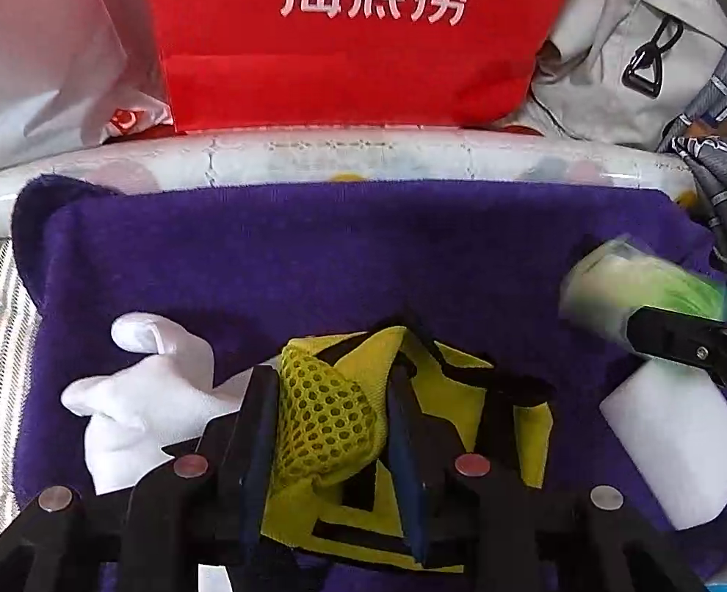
In three-dimensional space, how far apart are the point at (61, 345) and the point at (251, 66)? Use metres.
0.168 m
Which is further off, the point at (341, 539) or the point at (61, 345)?
the point at (61, 345)
Relative to the point at (631, 327), how far back does the point at (616, 121) sit? Use metres.
0.108 m
Where along the depth axis is the point at (210, 50), counting from the camera? Use metres.
0.200 m
